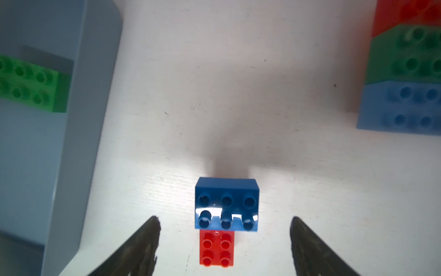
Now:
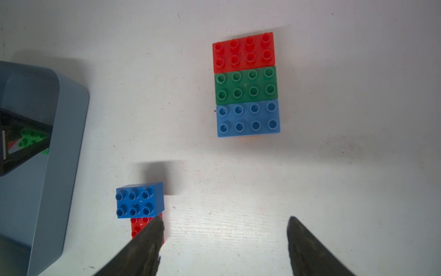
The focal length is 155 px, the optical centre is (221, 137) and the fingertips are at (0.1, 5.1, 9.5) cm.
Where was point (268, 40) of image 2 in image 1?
out of view
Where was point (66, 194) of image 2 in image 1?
[86, 175]
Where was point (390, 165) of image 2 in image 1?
out of view
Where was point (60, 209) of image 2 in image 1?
[79, 197]
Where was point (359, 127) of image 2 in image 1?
out of view
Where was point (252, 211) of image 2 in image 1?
[354, 221]
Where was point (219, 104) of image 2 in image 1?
[400, 80]
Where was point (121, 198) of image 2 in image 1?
[209, 202]
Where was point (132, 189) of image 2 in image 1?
[229, 191]
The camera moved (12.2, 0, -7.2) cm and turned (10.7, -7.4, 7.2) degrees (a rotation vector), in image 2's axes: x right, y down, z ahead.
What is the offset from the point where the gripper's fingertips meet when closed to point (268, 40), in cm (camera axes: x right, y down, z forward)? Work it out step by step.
Same point in image 1: out of view, so can't triangulate
Estimated depth: about 15.4 cm
Right of the camera: about 4.7 cm
Down from the camera: about -8.9 cm
From the fingertips = (right, down, depth) - fingertips = (4.7, -8.9, 15.4) - (0.1, 5.1, 9.5) = (4.6, -14.0, 5.9) cm
Between the fingers? no
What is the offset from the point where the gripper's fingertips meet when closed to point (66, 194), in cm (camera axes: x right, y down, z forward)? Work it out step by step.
Same point in image 1: (86, 175)
Lens distortion: small
Without the rotation = (86, 175) rotated by (-10.7, 7.4, -7.2) degrees = (117, 218)
Shift in x = 117 - 66 = 51 px
Pixels from centre = 117 - 221 = -104 px
Depth = (focal length * move right - pixels from centre * move ahead) / shift = (155 * 12.2 - (-104) * (-7.2)) / 51 = (1891 - 748.8) / 51 = 1142.2 / 51 = 22.4 cm
Right of the camera: about -22.5 cm
Down from the camera: about 7.8 cm
From the fingertips = (right, down, depth) - fingertips = (-22.5, 7.8, 22.4) - (0.1, 5.1, 9.5) = (-22.6, 2.7, 12.9) cm
Between the fingers? no
